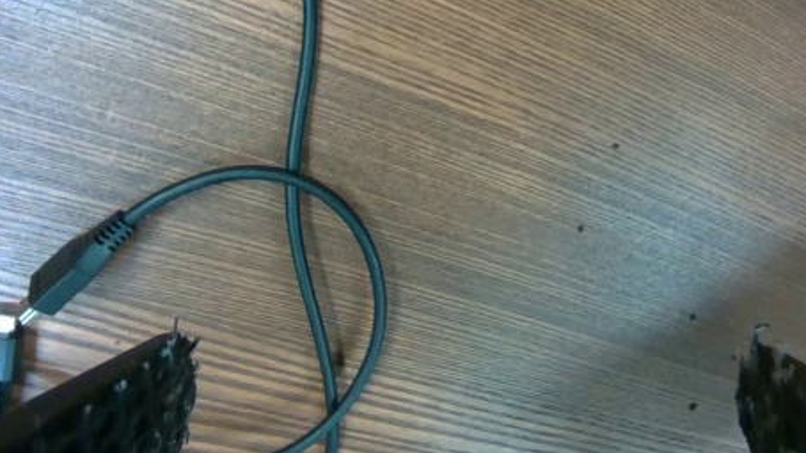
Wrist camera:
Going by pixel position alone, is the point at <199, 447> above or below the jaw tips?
below
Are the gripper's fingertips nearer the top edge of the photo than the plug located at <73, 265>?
no
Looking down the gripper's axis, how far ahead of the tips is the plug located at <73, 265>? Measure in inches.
3.9 in
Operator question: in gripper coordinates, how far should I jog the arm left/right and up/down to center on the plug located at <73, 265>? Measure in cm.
left: 14.5 cm, then down: 5.1 cm
